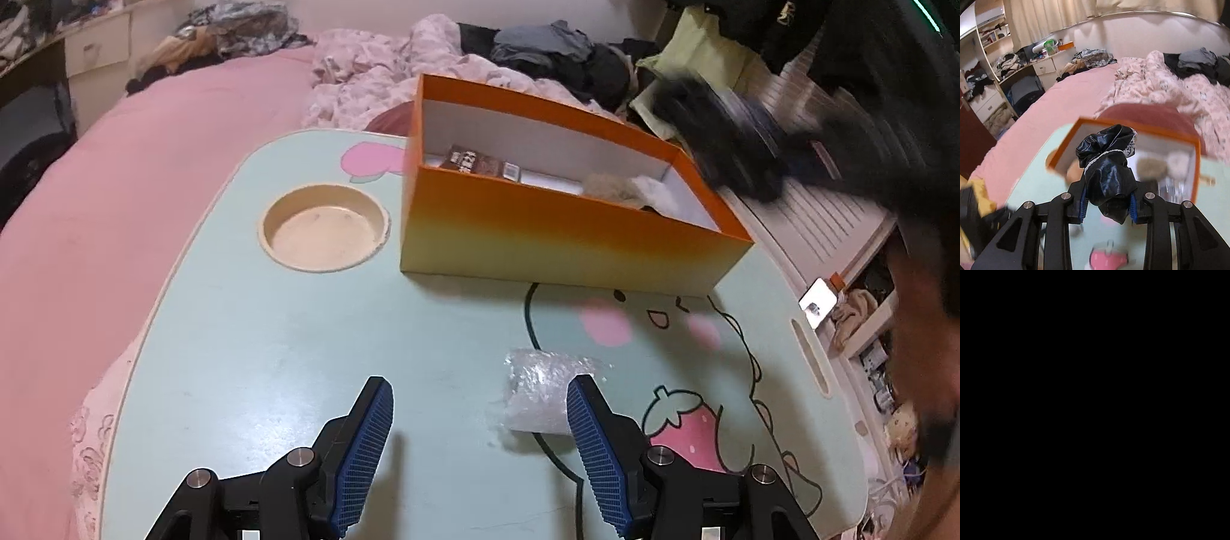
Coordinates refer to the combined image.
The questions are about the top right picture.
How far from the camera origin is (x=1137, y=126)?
0.219m

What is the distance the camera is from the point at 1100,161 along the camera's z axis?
9.4cm

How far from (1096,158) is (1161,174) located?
0.451 feet

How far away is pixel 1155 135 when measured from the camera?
0.676 feet

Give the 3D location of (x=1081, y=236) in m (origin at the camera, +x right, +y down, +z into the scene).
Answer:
(-0.026, 0.164, 0.159)

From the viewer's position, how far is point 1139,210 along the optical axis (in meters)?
0.062

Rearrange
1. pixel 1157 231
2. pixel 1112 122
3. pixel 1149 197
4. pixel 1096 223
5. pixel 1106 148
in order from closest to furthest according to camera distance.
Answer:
pixel 1157 231 → pixel 1149 197 → pixel 1106 148 → pixel 1096 223 → pixel 1112 122

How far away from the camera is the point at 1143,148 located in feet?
0.786

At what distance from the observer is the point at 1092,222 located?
176 mm

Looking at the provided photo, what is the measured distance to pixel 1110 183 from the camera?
81 millimetres

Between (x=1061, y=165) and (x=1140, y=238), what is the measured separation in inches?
7.47

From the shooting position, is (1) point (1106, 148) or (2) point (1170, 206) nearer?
(2) point (1170, 206)

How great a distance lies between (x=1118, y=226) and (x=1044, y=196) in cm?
16.1

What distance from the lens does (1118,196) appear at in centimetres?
7.5

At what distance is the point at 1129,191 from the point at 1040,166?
267mm

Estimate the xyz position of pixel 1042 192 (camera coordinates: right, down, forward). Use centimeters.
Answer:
(-11.6, 12.2, 24.1)

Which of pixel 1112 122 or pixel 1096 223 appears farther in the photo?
pixel 1112 122
